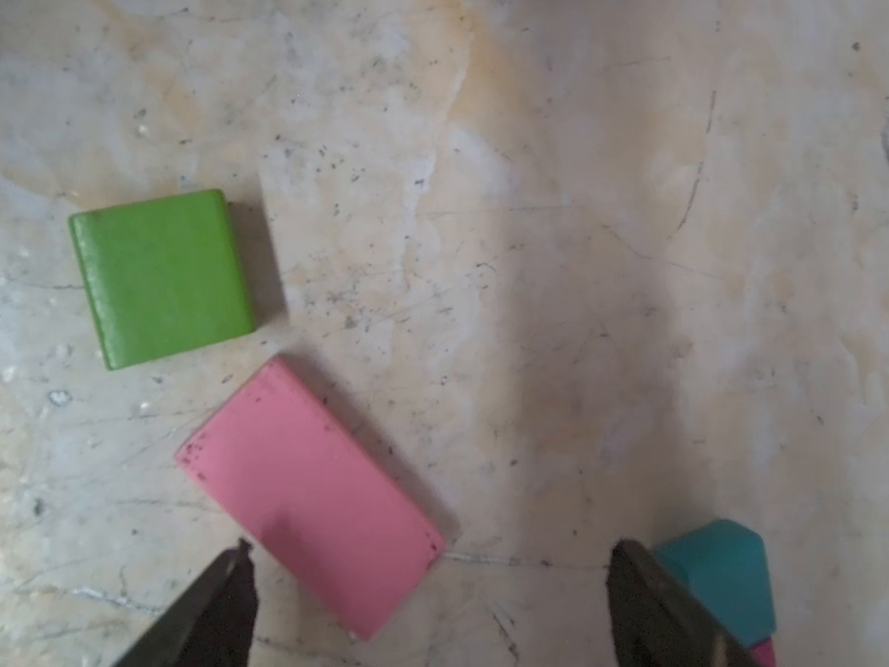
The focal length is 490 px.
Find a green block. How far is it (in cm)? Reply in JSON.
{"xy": [163, 280], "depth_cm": 10.2}
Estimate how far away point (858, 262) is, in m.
0.183
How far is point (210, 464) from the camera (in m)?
0.104
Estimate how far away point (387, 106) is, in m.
0.132
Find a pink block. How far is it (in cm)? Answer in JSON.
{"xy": [313, 494], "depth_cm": 11.0}
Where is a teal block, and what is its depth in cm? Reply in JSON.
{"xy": [719, 573], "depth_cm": 14.3}
